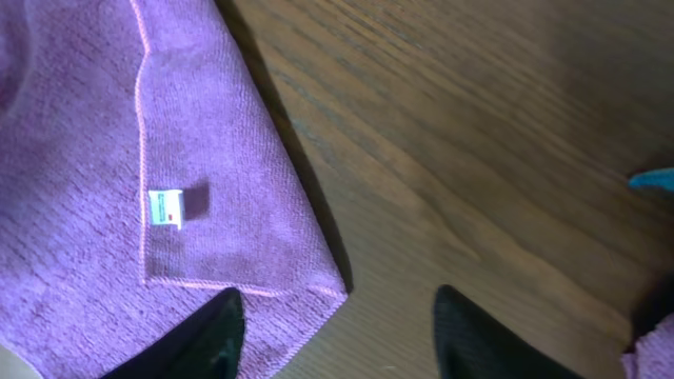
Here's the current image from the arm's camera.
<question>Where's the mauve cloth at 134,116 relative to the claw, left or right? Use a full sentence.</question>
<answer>For alignment with the mauve cloth at 134,116, the direction of travel is left.</answer>
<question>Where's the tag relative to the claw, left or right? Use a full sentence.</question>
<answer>For alignment with the tag, the direction of travel is left.</answer>
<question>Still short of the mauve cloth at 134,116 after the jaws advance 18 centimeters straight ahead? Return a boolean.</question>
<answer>false</answer>
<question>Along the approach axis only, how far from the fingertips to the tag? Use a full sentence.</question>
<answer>Looking down the gripper's axis, the fingertips are behind the tag by 11.6 centimeters.</answer>
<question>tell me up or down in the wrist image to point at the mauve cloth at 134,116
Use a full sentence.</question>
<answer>Going by the hand-eye camera, the hand must shift toward the mauve cloth at 134,116 up.</answer>
